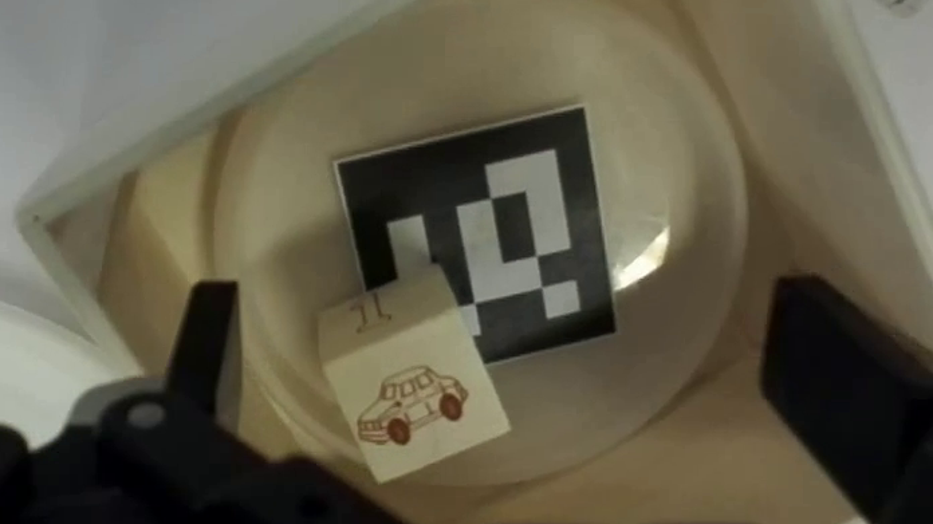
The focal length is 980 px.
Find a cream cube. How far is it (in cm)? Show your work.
Pixel: (418, 402)
Edge pixels: (371, 291), (442, 459)
Size in the image = √((442 − 371)² + (459 − 291)²) = 182 px
Physical size ≈ 3.8 cm
Depth = focal length × physical size ÷ size in the image = 980 × 3.8 ÷ 182 = 20.5 cm
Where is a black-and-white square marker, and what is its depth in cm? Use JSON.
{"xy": [477, 228], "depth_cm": 21.0}
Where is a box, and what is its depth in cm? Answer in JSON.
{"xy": [752, 7], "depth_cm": 18.4}
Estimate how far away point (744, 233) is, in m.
0.216
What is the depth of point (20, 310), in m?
0.215
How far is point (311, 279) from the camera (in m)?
0.213
